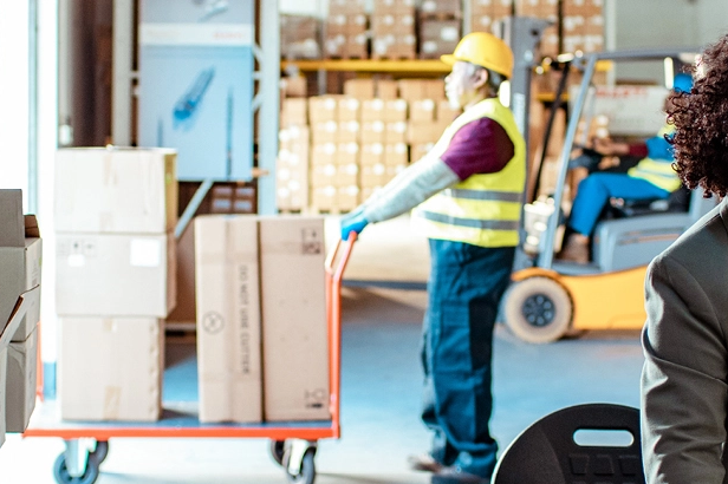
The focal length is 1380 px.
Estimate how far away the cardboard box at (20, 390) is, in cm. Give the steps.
Edge pixels: (23, 341), (21, 432)
Physical span ≈ 19.2 cm
Span in pixels = √((23 − 21)² + (432 − 341)²) = 91 px
Depth = focal length × physical span ÷ span in pixels = 1380 × 19.2 ÷ 91 = 291.2 cm
